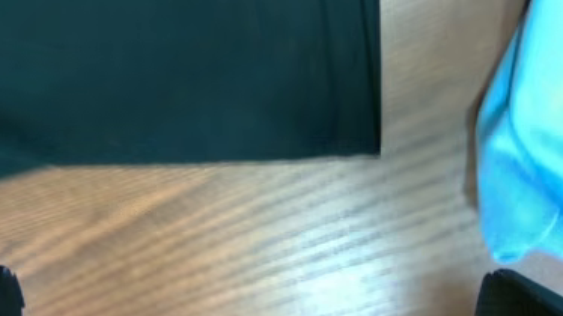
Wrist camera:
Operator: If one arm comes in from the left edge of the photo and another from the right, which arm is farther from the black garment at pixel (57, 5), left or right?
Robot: right
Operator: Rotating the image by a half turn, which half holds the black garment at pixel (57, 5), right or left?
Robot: right
